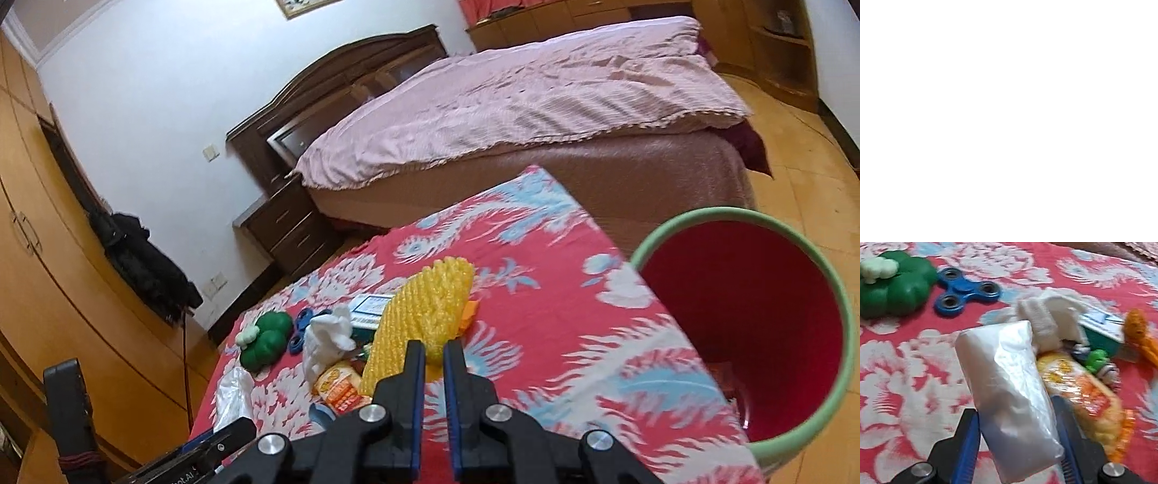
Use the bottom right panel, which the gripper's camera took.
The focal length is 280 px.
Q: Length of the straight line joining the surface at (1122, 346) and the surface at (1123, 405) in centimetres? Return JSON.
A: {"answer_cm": 7.6}
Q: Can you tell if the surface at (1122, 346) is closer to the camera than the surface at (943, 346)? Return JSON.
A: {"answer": false}
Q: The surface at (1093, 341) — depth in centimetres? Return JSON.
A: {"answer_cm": 24.0}
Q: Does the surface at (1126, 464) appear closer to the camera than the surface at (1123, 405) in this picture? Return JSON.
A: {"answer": true}
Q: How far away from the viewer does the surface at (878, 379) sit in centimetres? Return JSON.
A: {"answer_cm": 20.0}
